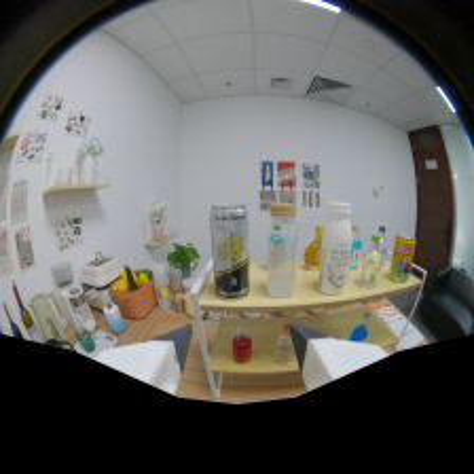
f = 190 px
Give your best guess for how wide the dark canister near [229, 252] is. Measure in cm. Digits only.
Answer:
5.2
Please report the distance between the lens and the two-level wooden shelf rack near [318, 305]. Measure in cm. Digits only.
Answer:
25.1
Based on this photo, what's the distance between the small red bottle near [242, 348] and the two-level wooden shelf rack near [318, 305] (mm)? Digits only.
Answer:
166
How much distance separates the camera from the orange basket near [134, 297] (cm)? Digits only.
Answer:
63.5
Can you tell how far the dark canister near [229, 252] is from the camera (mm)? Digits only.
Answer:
258
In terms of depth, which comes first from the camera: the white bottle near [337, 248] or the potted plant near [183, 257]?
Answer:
white bottle
